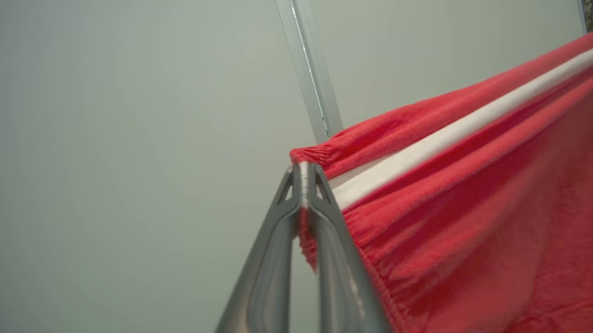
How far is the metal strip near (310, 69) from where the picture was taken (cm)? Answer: The camera is 50 cm from the metal strip near (310, 69).
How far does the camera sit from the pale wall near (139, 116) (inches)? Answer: 17 in from the camera.
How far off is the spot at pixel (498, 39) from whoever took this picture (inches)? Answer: The depth is 22 in.
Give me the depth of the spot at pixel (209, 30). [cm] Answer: It's roughly 44 cm from the lens.
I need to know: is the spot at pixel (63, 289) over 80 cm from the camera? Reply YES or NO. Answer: NO
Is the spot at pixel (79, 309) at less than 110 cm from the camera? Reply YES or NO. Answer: YES
